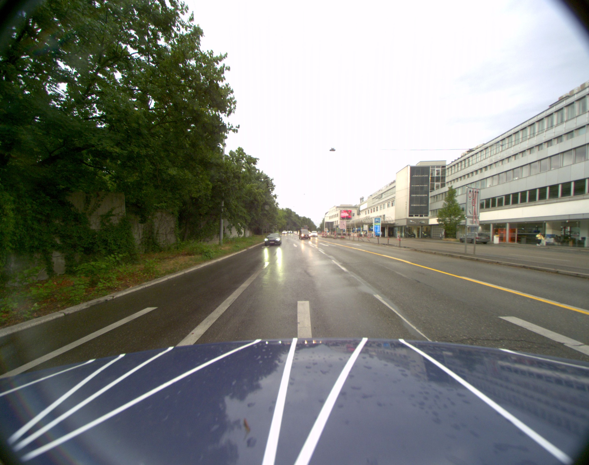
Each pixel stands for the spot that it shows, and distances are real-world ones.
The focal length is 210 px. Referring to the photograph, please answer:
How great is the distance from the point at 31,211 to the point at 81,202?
168 centimetres

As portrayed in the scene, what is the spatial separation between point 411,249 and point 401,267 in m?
9.49

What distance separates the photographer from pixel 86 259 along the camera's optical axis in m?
8.00

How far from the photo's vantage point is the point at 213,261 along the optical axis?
11.7 metres

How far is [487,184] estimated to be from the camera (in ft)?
113

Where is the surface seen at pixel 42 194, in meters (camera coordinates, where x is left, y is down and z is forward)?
(8.14, -1.31, 6.65)

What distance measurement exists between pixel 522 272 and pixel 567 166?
27.6m

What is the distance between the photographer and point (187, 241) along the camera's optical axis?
58.1 feet

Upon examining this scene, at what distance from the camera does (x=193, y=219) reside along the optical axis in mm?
16040

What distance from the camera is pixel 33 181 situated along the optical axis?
232 inches

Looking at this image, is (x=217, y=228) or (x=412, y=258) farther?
(x=217, y=228)

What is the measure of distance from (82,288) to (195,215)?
10.7 meters

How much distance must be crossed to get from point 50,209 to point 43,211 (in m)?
0.40

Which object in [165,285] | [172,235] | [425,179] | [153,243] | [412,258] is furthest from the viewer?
[425,179]

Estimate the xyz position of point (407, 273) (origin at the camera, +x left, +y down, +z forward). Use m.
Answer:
(-4.20, 1.43, 7.77)

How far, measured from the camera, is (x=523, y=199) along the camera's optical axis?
3367cm

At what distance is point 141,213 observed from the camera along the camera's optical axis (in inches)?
412

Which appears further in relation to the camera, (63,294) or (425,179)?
(425,179)

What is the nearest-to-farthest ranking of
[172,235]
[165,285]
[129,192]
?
[165,285] < [129,192] < [172,235]

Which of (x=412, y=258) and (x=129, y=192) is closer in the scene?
(x=129, y=192)

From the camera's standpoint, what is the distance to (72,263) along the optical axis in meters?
7.60

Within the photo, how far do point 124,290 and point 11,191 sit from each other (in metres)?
4.07

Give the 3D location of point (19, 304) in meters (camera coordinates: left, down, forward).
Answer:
(5.95, 1.51, 4.46)
